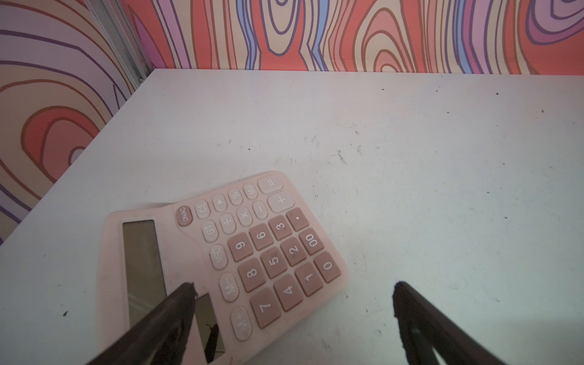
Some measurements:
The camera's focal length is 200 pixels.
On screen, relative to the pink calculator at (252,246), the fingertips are lower.
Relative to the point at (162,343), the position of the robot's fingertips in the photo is higher.
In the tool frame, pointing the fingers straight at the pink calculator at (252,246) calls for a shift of 3.0 cm to the left and 2.6 cm down.
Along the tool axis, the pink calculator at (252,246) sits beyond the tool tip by 5.7 cm.
